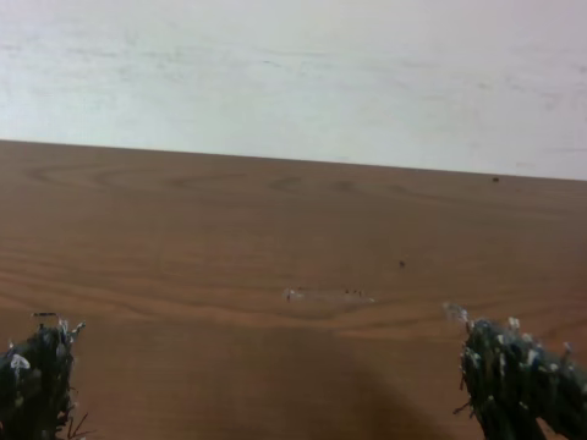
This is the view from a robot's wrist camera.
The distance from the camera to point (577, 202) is 0.59 meters.
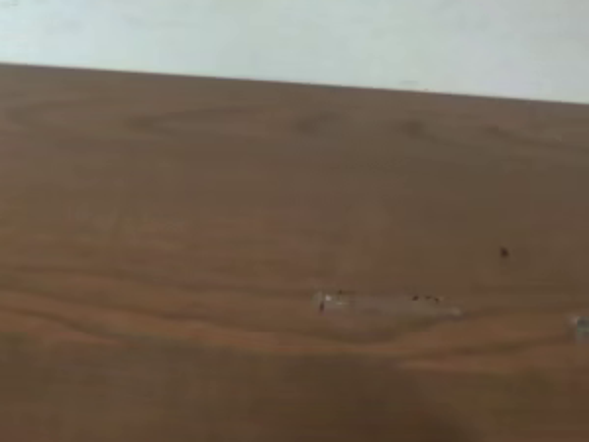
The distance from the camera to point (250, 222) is 0.42 meters.
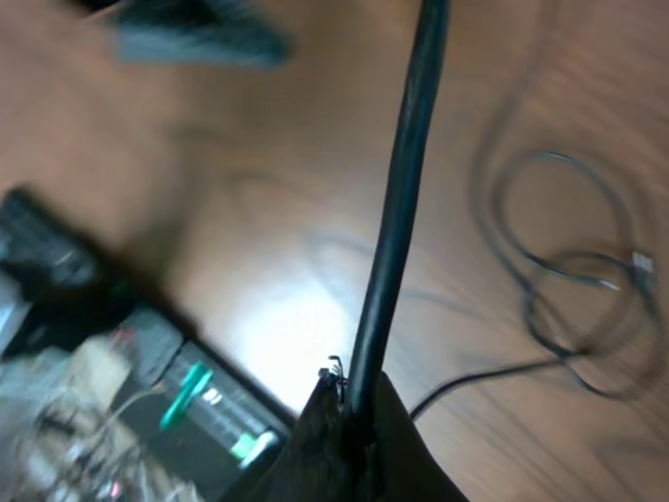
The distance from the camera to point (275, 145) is 0.48 meters.
